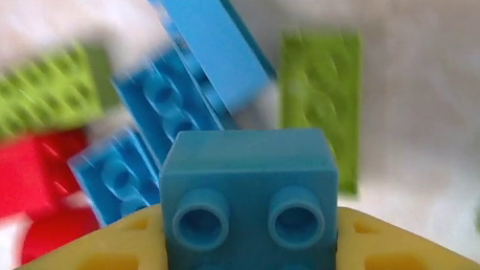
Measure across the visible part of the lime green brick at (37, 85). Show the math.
Real size ~ 3.1 cm
Endpoints: (31, 61), (48, 129)
Apparent size = sqrt((48 - 31)**2 + (129 - 61)**2) = 70 px
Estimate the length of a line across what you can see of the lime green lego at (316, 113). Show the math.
Real size ~ 3.1 cm
Endpoints: (281, 113), (360, 113)
Apparent size = 360 - 281 = 79 px
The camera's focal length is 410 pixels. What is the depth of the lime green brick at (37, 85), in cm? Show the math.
Distance from the camera = focal length * real size / apparent size = 410 * 3.1 / 70 = 18.2 cm
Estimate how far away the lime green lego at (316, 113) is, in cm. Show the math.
Distance from the camera = focal length * real size / apparent size = 410 * 3.1 / 79 = 16.1 cm
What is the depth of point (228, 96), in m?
0.150
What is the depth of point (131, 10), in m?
0.192
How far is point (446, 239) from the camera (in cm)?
16.2
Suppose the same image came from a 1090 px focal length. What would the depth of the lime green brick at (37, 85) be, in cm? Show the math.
Distance from the camera = focal length * real size / apparent size = 1090 * 3.1 / 70 = 48.3 cm
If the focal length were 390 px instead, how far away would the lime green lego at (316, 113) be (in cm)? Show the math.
Distance from the camera = focal length * real size / apparent size = 390 * 3.1 / 79 = 15.3 cm
